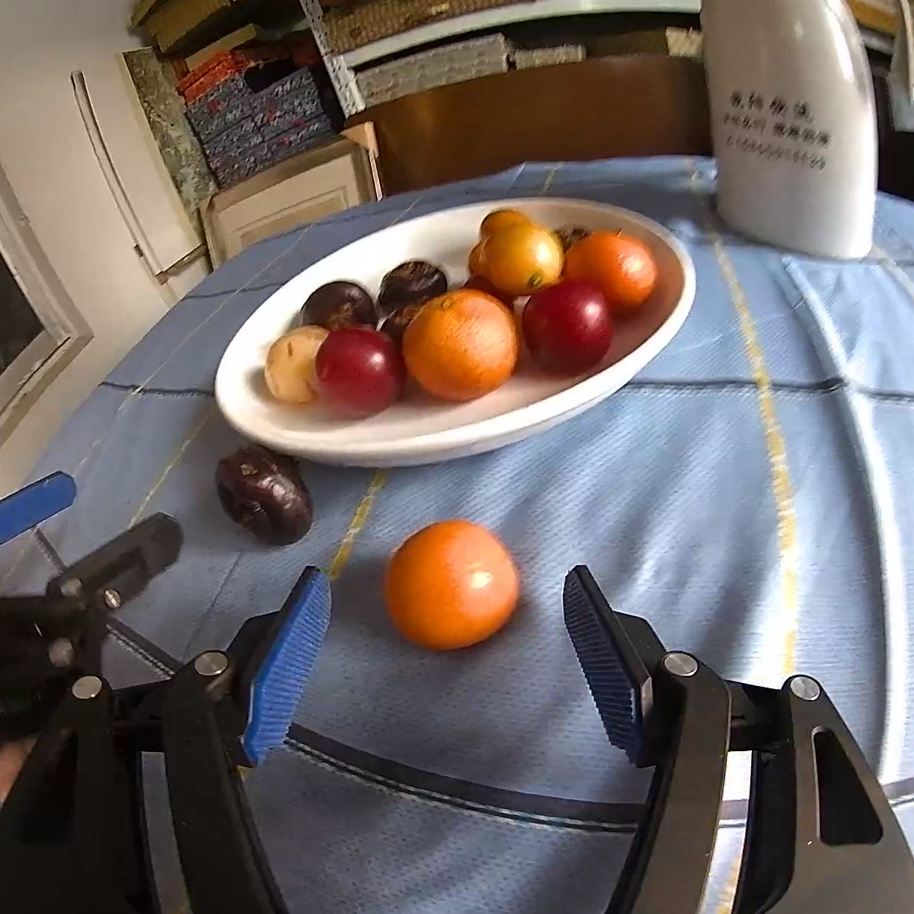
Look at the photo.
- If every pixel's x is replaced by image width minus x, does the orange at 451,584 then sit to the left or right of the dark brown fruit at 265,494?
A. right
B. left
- B.
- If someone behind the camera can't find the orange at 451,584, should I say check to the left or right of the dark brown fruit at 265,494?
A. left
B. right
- B.
